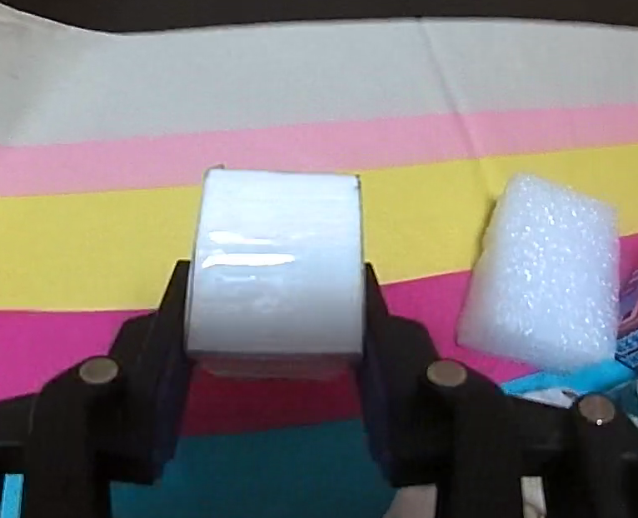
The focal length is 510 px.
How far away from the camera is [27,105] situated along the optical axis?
17.1 centimetres

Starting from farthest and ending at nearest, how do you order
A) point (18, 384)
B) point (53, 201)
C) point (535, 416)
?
point (53, 201) > point (18, 384) > point (535, 416)

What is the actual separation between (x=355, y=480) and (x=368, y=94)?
0.475 ft

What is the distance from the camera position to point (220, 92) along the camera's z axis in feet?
0.626

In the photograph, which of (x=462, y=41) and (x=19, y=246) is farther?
(x=462, y=41)

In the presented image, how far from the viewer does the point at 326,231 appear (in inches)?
3.98

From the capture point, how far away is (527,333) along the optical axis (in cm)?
14.0

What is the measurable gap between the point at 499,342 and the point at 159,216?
0.116 meters

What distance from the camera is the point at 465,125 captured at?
20.0 centimetres

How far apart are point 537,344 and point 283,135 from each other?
0.116m

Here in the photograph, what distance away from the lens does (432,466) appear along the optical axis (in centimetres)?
7.8

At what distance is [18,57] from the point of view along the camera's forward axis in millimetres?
169

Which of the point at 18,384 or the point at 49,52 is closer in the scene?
the point at 18,384

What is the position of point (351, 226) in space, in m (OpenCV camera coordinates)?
(0.006, -0.006, 0.102)

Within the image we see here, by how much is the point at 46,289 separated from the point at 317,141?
111 mm

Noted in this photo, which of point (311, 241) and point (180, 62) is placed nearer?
point (311, 241)

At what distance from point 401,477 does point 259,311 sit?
1.58 inches

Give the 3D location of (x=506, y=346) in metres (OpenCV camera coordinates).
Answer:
(0.056, 0.028, 0.146)

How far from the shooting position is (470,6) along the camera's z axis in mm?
233

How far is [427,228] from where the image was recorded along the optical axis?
17.8 cm

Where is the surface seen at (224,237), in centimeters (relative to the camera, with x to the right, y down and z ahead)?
(-1.8, -0.4, 9.9)

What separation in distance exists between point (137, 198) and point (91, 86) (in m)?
0.057

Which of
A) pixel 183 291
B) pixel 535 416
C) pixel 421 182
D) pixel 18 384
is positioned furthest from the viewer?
pixel 421 182
